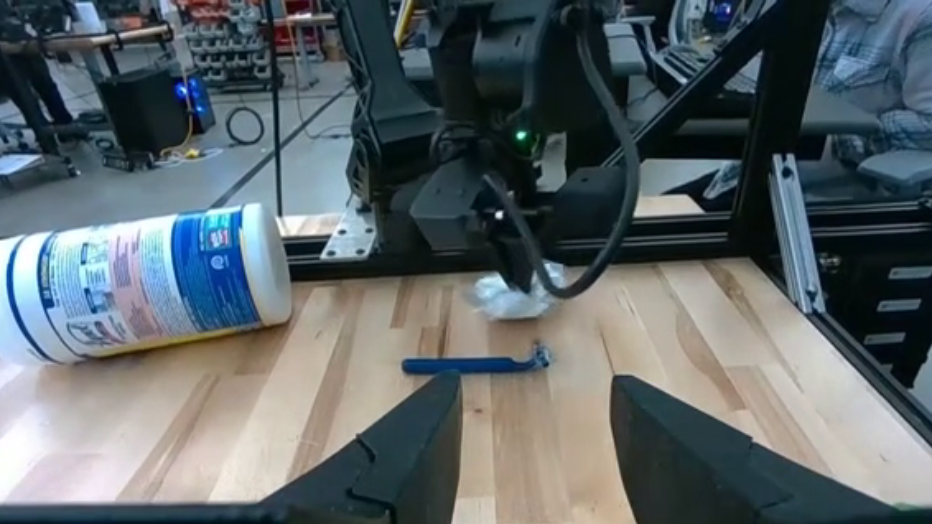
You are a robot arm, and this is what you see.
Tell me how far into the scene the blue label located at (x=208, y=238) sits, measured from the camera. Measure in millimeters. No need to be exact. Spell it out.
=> four hundred eighteen millimetres
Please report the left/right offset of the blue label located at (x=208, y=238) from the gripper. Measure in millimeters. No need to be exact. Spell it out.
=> two hundred thirty-two millimetres left
